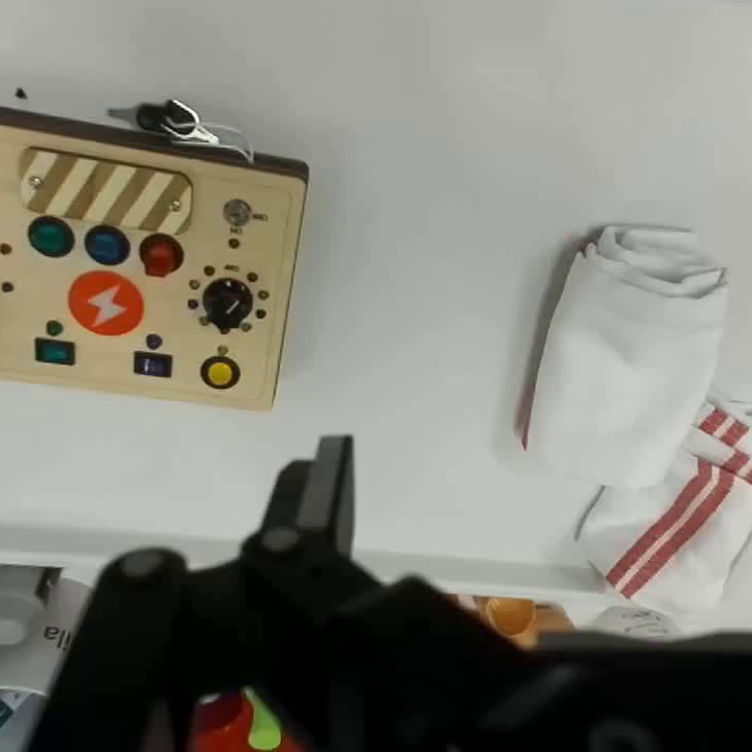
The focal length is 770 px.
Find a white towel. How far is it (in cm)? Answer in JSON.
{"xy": [638, 316], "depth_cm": 44.9}
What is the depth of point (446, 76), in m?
0.40
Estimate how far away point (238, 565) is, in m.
0.12
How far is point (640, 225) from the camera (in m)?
0.46
